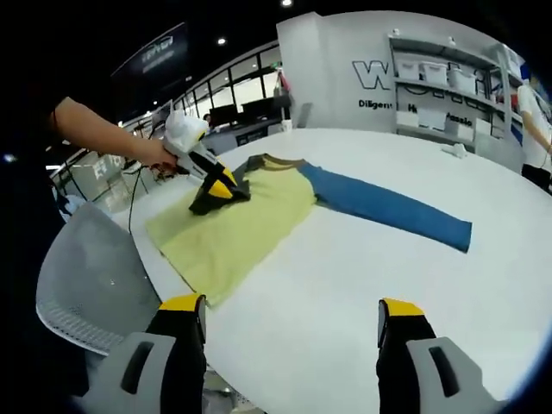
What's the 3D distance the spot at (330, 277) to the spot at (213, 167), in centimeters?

30.6

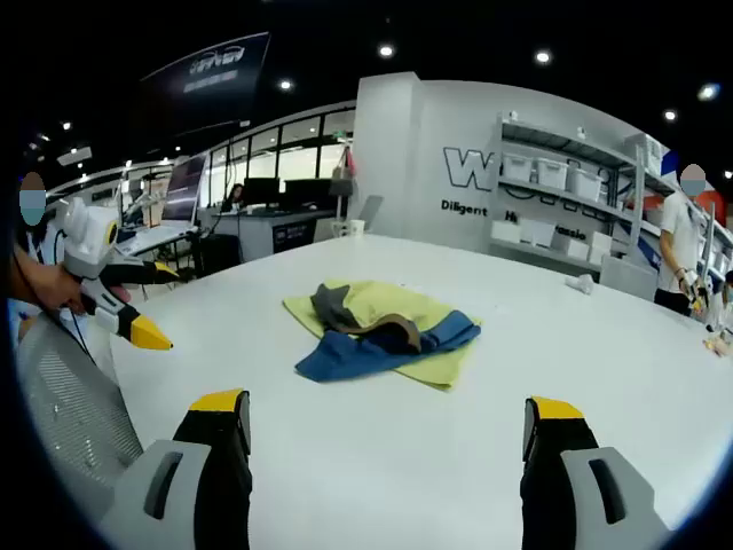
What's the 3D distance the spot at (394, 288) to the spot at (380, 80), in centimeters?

296.5

